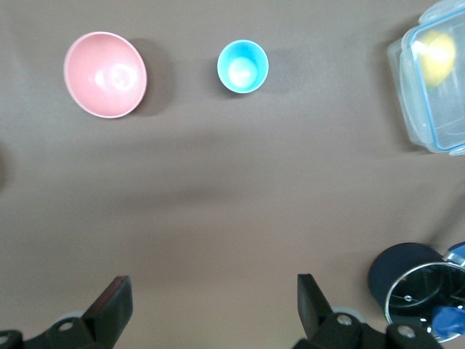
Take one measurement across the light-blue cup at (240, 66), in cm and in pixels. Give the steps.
True size ≈ 8.4 cm
Edges: (217, 66), (268, 66)
Apparent size = 268 - 217 = 51 px
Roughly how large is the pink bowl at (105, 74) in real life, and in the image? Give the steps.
True size ≈ 13.9 cm
Edges: (105, 32), (105, 117)
Apparent size = 117 - 32 = 85 px
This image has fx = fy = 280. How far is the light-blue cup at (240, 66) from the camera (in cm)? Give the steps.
Depth = focal length · true size / apparent size = 280 · 8.4 / 51 = 46.1 cm
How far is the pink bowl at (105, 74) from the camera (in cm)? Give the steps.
Depth = focal length · true size / apparent size = 280 · 13.9 / 85 = 45.8 cm
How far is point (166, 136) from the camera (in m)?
0.54
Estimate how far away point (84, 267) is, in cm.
61.1
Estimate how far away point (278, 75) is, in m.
0.50
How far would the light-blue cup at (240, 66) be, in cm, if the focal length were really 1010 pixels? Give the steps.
Depth = focal length · true size / apparent size = 1010 · 8.4 / 51 = 166.4 cm
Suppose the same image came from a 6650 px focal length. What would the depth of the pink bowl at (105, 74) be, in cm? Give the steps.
Depth = focal length · true size / apparent size = 6650 · 13.9 / 85 = 1087.5 cm
